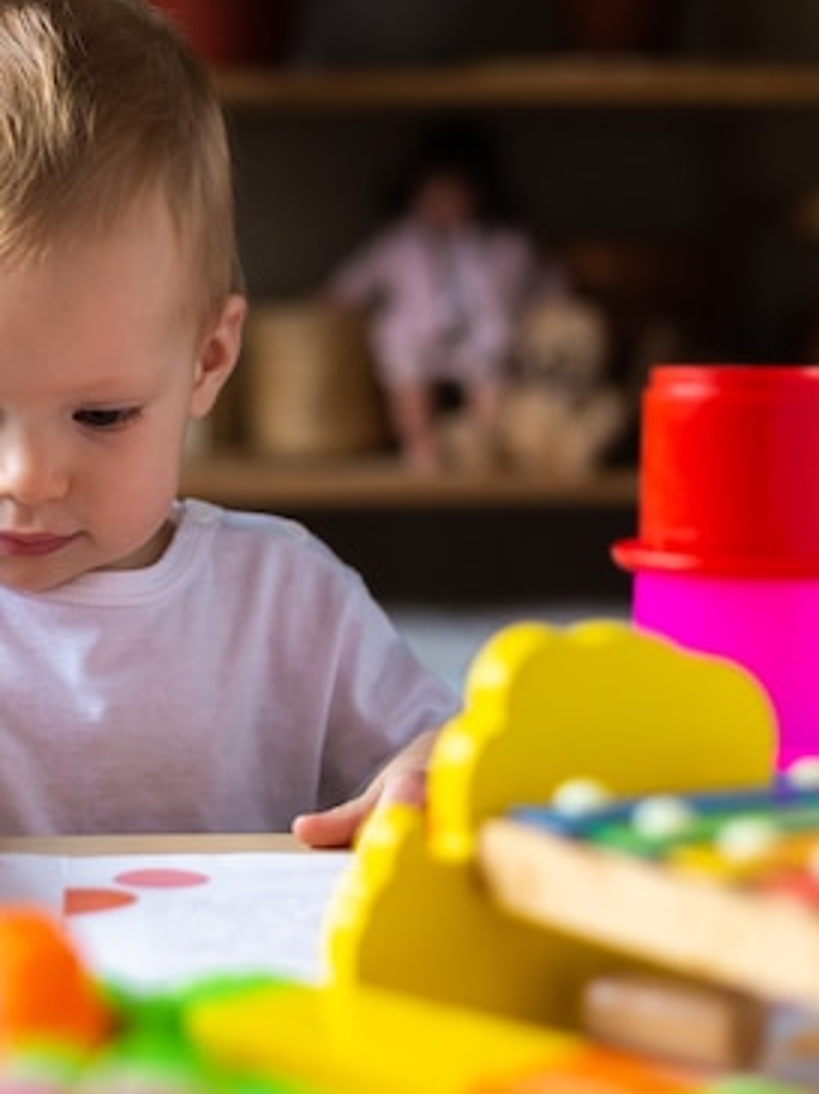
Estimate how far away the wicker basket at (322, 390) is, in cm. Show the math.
Edge pixels: (313, 301), (313, 459)
Actual span ≈ 17.8 cm
Span in pixels = 459 − 301 = 158 px
Focal length ≈ 2330 px
Distance = focal length × actual span ÷ span in pixels = 2330 × 17.8 ÷ 158 = 262.5 cm
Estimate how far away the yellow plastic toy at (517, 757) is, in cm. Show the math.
Edge pixels: (662, 639), (423, 998)
Actual span ≈ 11.0 cm
Span in pixels = √((662 − 423)² + (998 − 639)²) = 431 px
Distance = focal length × actual span ÷ span in pixels = 2330 × 11.0 ÷ 431 = 59.5 cm
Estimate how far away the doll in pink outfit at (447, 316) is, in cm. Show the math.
Edge pixels: (473, 124), (415, 469)
Actual span ≈ 39.4 cm
Span in pixels = √((473 − 415)² + (469 − 124)²) = 350 px
Distance = focal length × actual span ÷ span in pixels = 2330 × 39.4 ÷ 350 = 262.3 cm
